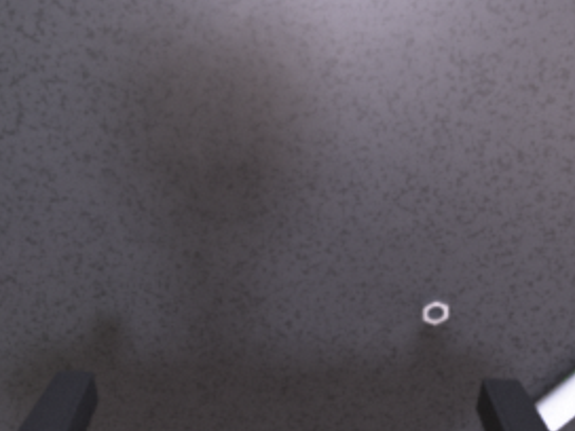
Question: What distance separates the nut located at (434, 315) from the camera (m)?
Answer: 0.238 m

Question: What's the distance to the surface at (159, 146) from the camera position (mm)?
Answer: 210 mm

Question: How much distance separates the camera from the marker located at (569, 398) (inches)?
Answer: 9.6 in

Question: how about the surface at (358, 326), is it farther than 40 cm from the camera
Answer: no

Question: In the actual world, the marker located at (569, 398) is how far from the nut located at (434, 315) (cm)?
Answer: 6.9 cm

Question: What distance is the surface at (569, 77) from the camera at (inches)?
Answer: 7.9 in

